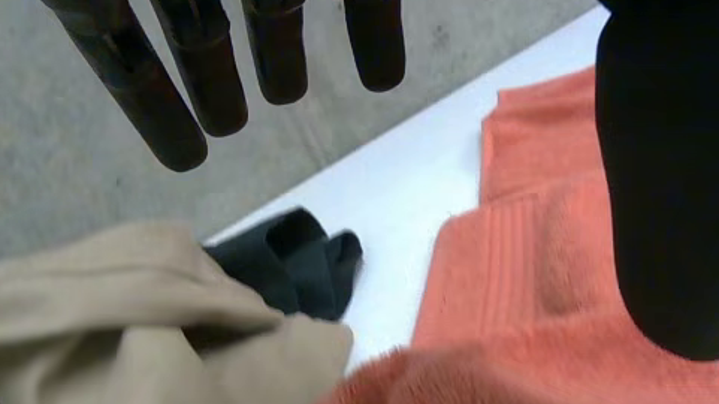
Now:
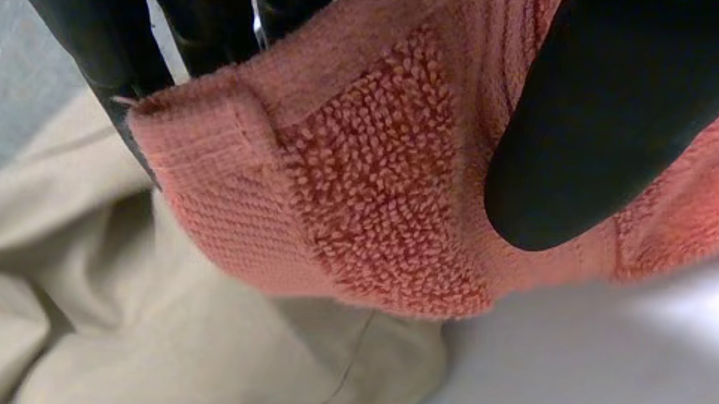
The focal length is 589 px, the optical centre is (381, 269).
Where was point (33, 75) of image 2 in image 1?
[69, 186]
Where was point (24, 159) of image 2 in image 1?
[32, 272]
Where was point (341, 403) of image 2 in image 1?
out of view
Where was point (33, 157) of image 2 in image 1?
[40, 273]
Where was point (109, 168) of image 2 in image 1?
[97, 303]
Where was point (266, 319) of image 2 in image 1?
out of view
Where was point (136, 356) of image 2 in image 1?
out of view
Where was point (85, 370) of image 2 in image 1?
out of view
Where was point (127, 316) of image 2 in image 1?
out of view
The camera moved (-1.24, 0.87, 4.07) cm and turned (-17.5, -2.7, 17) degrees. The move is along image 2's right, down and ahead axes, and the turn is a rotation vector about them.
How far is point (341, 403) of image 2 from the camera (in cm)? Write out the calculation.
In image 1: out of view, so can't triangulate
Estimated depth ≈ 18.5 cm
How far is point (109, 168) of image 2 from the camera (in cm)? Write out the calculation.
In image 1: (97, 303)
Lens distortion: small
With the camera's turn undone = (97, 303) rotated by (17.5, 2.7, -17) degrees = (124, 202)
Disparity in y = 202 - 168 = 34 px
Pixels from centre = 202 - 269 = -67 px
Depth = (focal length · move down - pixels from centre · move ahead) / disparity = (589 · 0.87 - (-67) · 4.07) / 34 = (512.43 - (-272.69)) / 34 = 785.12 / 34 = 23.1 cm
